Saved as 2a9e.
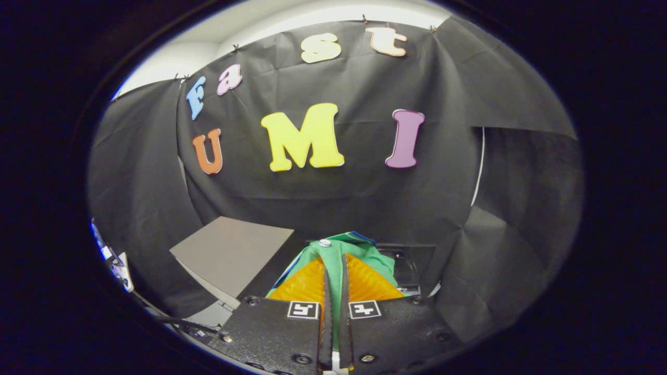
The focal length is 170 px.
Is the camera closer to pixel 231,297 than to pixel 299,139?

Yes.

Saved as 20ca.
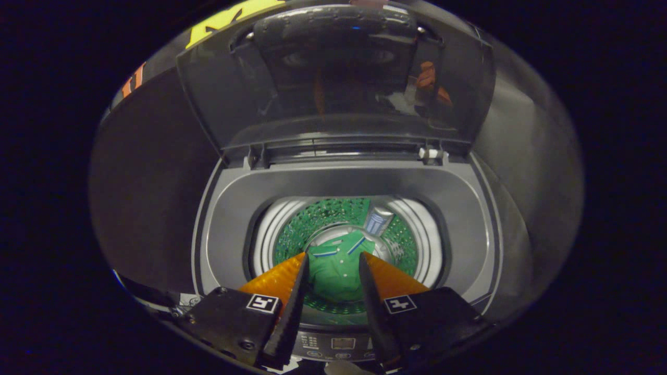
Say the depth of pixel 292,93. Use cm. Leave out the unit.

15.6

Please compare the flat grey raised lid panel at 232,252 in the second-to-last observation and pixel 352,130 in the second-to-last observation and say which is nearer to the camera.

flat grey raised lid panel at 232,252 in the second-to-last observation

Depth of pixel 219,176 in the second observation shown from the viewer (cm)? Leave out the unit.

21.0

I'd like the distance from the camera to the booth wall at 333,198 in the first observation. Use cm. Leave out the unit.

78.0

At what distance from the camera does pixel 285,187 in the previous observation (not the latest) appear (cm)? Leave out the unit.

79.6

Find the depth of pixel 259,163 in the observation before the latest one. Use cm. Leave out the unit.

76.0

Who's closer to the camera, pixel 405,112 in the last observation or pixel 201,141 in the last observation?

pixel 405,112 in the last observation

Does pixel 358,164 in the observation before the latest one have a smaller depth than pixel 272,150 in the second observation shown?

No.

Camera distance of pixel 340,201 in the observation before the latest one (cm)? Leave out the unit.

78.3

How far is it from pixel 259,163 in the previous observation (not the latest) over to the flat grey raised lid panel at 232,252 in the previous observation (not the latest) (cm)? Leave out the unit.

53.0

